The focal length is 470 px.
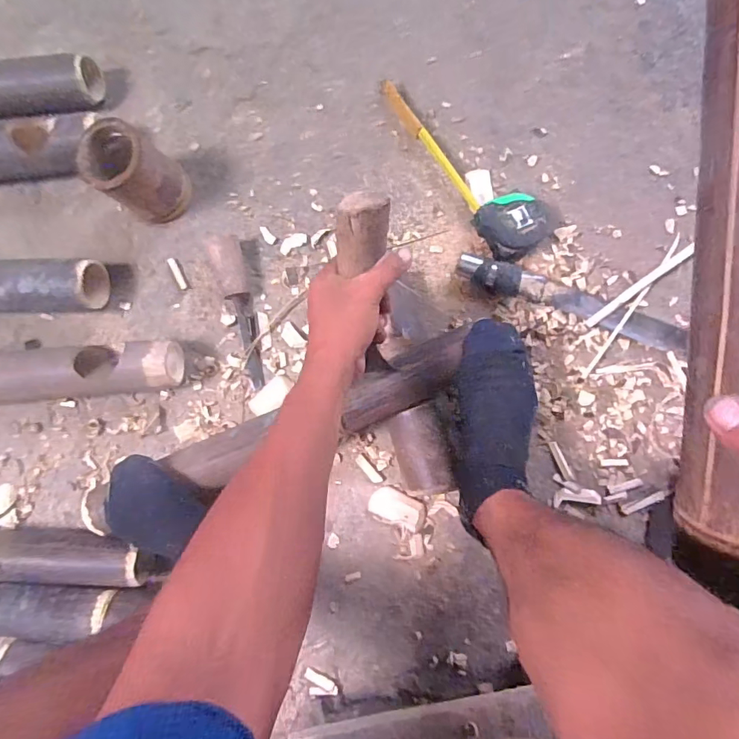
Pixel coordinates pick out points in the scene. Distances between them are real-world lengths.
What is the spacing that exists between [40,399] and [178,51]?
0.52 m

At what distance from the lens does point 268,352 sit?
0.63 m

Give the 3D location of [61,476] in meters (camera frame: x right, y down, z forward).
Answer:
(-0.425, 0.147, 0.649)

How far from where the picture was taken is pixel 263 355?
63.3 cm

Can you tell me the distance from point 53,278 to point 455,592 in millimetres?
640

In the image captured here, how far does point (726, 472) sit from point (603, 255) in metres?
0.42

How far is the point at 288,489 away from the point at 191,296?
16.70 inches

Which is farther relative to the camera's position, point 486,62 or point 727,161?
point 486,62

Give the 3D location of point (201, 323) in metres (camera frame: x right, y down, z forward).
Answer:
(-0.231, -0.062, 0.645)

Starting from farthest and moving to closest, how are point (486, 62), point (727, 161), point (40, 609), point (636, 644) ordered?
point (486, 62)
point (40, 609)
point (727, 161)
point (636, 644)

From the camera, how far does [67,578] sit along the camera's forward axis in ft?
1.86

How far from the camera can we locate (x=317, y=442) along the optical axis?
0.35 meters

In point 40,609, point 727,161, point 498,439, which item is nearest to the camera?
point 727,161

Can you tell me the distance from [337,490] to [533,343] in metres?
0.31

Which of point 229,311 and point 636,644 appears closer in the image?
point 636,644

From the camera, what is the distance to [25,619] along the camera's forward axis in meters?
0.55

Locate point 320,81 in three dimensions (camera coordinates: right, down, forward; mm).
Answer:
(-68, -405, 663)

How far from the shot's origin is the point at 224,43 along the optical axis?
671 mm

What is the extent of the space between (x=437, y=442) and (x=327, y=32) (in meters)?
0.60

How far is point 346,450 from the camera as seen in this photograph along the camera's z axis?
2.000ft

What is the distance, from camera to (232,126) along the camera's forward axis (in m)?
0.66

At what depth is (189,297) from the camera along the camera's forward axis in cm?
65.4

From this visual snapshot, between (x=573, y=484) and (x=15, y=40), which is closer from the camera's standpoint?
(x=573, y=484)
